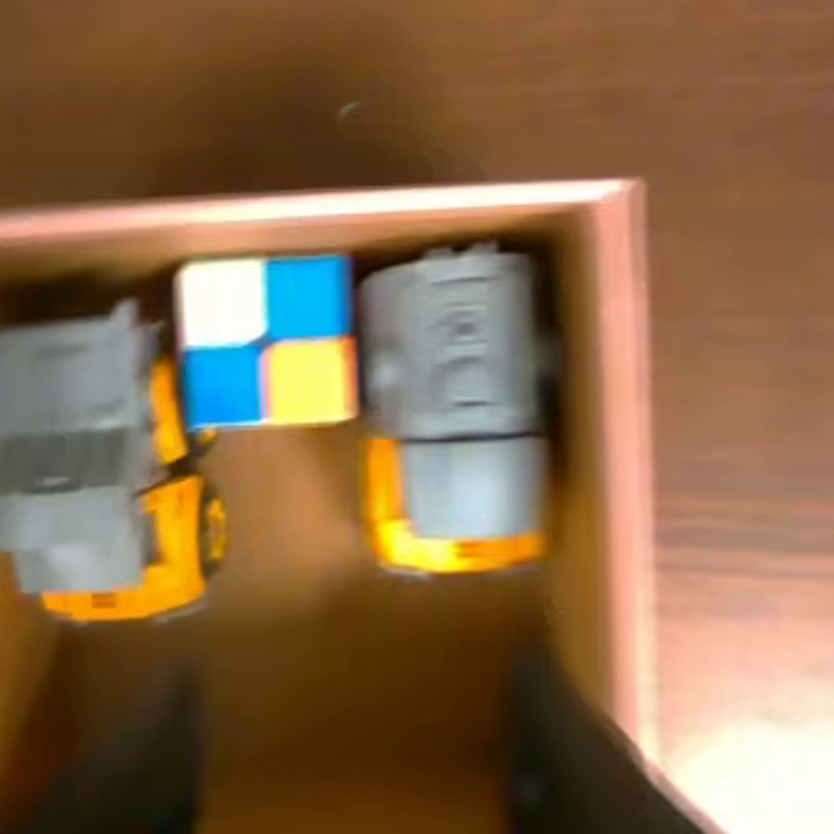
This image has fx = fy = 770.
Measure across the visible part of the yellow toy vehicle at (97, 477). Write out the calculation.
Physical size ≈ 9.7 cm
Edge pixels: (84, 321), (109, 618)
Apparent size = √((109 - 84)² + (618 - 321)²) = 298 px
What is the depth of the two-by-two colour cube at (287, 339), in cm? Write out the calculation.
Physical size ≈ 5.2 cm
Edge pixels: (181, 345), (350, 337)
Apparent size = √((350 - 181)² + (345 - 337)²) = 169 px
Distance from the camera = focal length × physical size / apparent size = 770 × 5.2 / 169 = 23.7 cm
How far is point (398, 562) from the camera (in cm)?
25.2
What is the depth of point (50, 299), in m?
0.245
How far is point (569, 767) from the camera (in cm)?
6.5
